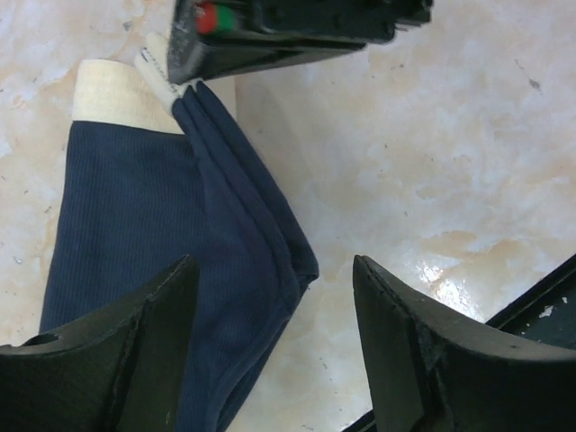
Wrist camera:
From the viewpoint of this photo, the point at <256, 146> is 8.8 inches away.
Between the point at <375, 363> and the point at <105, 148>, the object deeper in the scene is the point at <105, 148>.
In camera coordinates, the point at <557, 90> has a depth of 8.9 inches.
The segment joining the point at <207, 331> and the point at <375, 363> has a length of 4.3 inches.
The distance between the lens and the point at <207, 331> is 7.8 inches.
